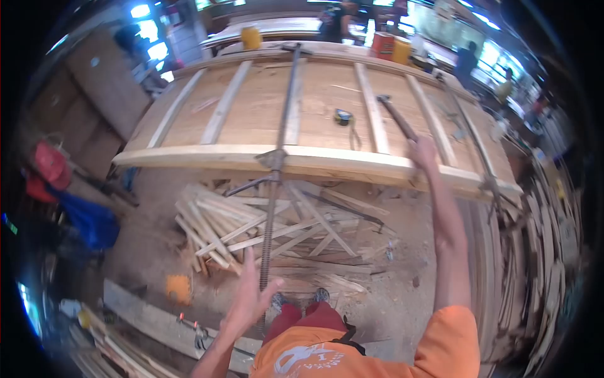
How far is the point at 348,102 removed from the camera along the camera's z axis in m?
0.697

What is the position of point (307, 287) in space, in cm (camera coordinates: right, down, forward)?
(4.0, 66.6, 139.5)

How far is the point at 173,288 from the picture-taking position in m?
1.398

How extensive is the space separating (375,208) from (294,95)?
1202mm

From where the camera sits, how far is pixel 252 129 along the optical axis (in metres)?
0.626

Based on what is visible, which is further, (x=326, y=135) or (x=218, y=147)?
(x=326, y=135)

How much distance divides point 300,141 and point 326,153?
114mm

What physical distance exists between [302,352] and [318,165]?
1.618 ft

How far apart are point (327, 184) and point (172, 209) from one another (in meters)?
1.573

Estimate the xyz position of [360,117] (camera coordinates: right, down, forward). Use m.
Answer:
(0.215, -0.309, 0.646)

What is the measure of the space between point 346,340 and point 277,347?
0.654 feet

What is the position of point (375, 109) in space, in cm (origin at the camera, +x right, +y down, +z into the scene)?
(27.0, -33.5, 62.0)

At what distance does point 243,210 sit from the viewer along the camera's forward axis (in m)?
1.465

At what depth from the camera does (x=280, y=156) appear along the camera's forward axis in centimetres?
51.4

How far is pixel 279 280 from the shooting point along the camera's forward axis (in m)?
0.373

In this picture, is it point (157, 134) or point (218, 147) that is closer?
point (218, 147)

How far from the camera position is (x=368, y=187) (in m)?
1.786

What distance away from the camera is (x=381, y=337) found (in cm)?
121.9

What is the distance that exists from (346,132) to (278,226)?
1051 millimetres

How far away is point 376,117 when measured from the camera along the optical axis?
0.604 m
